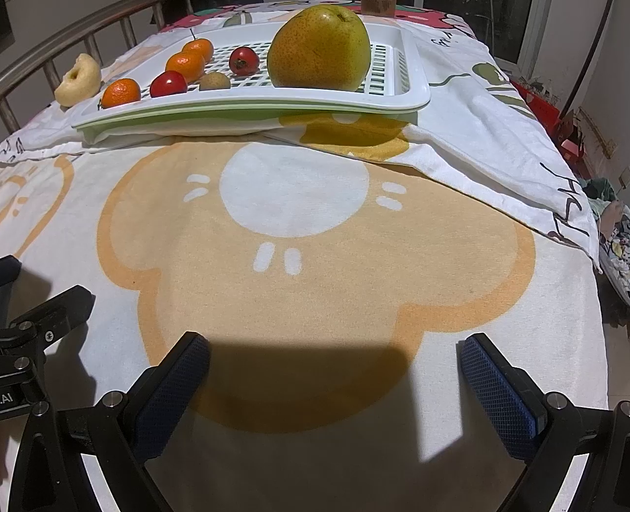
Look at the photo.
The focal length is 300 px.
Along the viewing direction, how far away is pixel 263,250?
141 millimetres.
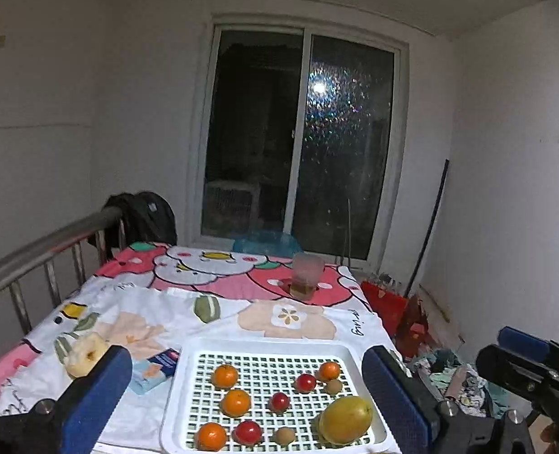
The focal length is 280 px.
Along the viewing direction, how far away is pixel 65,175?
1660 millimetres.
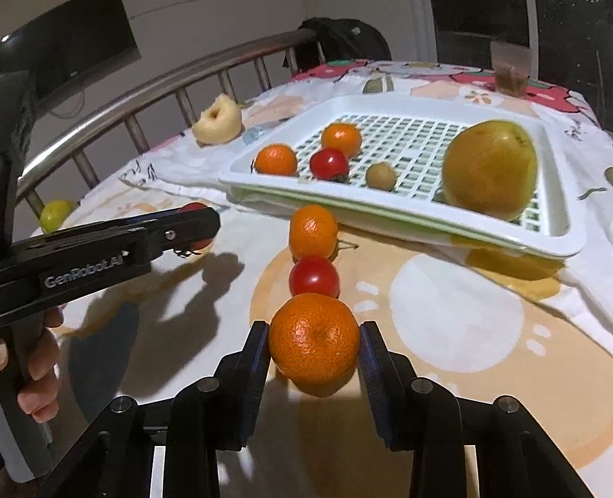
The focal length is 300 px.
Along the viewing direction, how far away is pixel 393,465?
104 millimetres.
